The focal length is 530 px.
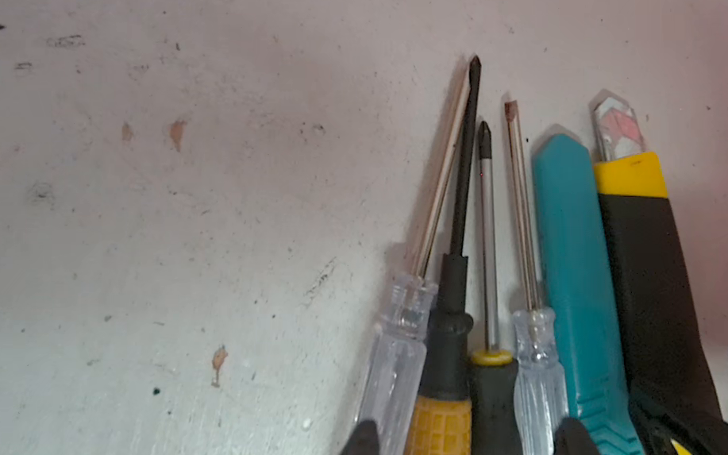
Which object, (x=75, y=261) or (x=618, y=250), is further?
(x=618, y=250)

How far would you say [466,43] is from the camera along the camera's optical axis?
0.182 m

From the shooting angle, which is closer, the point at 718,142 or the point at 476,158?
the point at 476,158

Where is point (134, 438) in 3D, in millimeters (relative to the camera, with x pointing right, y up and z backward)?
(-60, -53, -169)

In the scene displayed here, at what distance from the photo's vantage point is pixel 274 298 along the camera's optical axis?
0.174 m

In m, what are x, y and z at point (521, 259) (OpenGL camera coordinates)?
(0.059, -0.011, -0.193)

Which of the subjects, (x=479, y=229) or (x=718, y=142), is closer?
(x=479, y=229)

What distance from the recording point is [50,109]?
158 millimetres

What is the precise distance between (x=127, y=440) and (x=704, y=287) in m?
0.219

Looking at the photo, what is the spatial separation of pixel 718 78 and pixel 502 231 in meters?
0.127

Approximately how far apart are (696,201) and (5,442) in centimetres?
24.7

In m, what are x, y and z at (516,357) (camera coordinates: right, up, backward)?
(0.056, -0.043, -0.190)

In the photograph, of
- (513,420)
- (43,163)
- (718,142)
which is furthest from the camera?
(718,142)

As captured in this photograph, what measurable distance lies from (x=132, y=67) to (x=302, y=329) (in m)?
0.087

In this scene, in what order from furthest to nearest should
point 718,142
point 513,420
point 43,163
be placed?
point 718,142, point 513,420, point 43,163

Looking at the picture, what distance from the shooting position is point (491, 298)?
0.619ft

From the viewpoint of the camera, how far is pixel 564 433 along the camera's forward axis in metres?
0.088

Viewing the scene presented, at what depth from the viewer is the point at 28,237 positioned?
0.159 meters

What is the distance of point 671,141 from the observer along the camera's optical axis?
0.679 ft

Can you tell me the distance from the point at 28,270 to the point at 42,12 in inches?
2.52

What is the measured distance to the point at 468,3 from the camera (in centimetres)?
18.2

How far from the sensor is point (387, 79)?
0.177 metres

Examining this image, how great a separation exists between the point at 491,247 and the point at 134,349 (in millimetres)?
112
